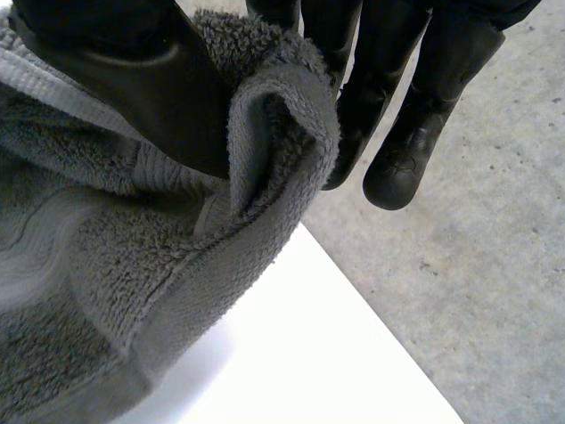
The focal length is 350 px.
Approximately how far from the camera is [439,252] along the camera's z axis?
504mm

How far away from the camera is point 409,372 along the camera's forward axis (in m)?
0.491

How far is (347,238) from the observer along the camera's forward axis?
0.555 meters

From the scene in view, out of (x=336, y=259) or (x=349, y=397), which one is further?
(x=336, y=259)

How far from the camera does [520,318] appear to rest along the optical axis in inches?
18.54

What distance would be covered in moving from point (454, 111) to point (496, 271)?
0.222 m

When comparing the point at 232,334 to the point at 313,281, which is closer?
the point at 232,334

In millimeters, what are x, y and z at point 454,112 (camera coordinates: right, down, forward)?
(228, -132, 463)

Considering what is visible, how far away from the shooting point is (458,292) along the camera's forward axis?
504mm

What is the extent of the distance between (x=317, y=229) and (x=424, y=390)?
27.5 centimetres

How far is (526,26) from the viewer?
1.380ft

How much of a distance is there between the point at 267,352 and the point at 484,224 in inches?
13.70

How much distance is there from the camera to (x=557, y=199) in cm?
42.9

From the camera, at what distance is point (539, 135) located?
1.403 ft

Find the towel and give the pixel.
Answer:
(105, 292)

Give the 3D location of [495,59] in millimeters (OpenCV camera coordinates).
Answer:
(268, -193, 438)

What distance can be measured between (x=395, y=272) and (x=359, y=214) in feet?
0.339

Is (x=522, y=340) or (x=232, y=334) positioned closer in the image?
(x=232, y=334)
